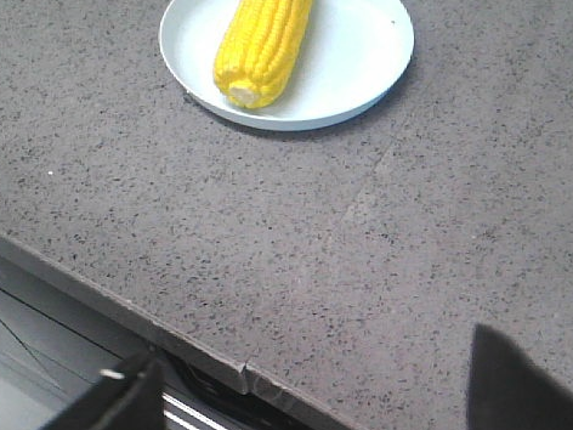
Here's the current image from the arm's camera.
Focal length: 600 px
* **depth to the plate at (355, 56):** 17.8 inches.
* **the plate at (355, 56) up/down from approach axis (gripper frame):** 1.3 inches up.
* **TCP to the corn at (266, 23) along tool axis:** 12.6 inches.
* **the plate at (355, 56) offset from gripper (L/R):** 1.2 inches to the right.
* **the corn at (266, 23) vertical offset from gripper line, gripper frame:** 2.3 inches up.
